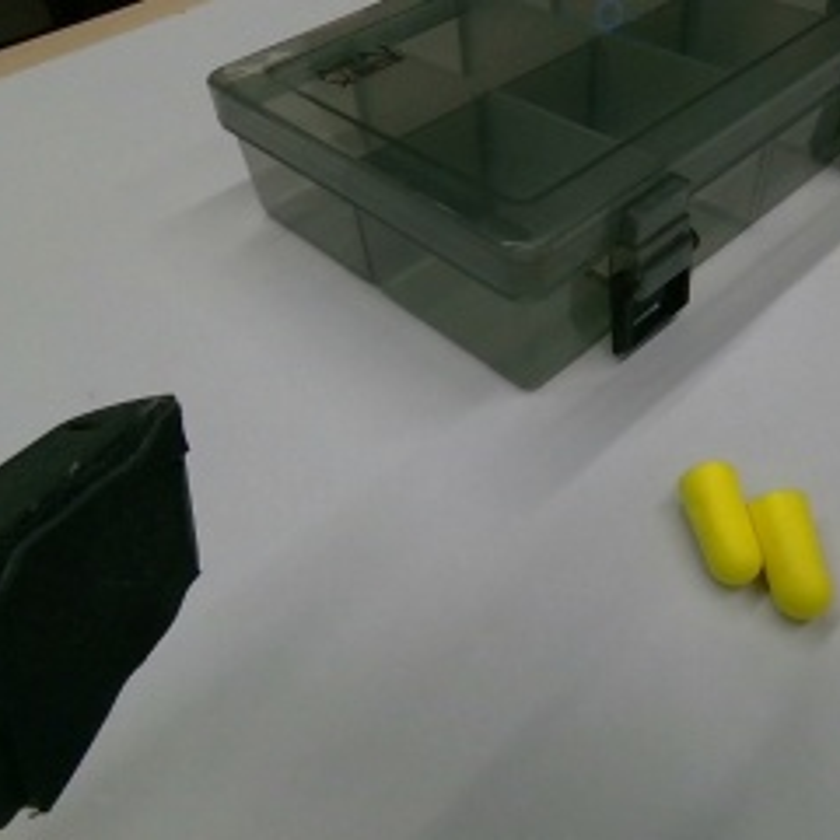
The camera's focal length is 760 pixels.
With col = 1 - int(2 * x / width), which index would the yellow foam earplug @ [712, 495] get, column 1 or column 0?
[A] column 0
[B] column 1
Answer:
[A] column 0
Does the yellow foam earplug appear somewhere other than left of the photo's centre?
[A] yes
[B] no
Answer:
[A] yes
